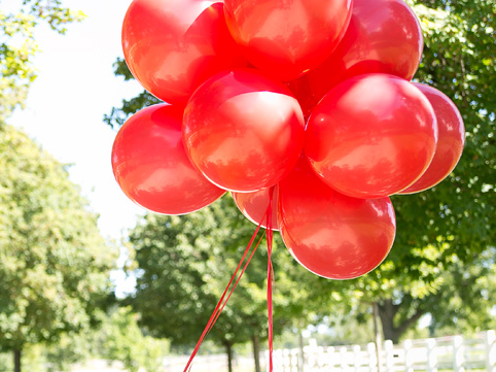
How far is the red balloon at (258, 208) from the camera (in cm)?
403.7
